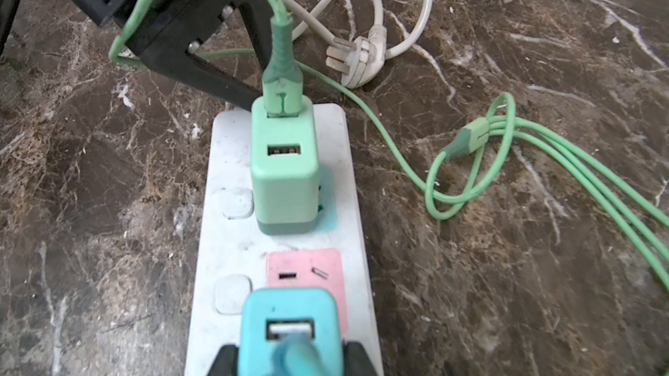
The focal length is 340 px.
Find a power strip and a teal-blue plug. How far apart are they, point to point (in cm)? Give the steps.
Power strip: at (227, 160), depth ~ 18.5 cm
Teal-blue plug: at (289, 318), depth ~ 8.6 cm
Difference across the image ~ 5.1 cm
Depth difference = 18.5 - 8.6 = 9.9 cm
Total distance = sqrt(difference across the image**2 + depth difference**2) = sqrt(5.1**2 + 9.9**2) = 11.1 cm
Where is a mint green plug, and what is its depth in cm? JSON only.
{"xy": [284, 175], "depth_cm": 12.7}
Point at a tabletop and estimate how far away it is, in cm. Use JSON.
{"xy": [547, 22], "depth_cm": 27.6}
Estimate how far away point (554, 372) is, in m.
0.153
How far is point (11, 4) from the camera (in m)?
0.334
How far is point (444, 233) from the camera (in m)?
0.189
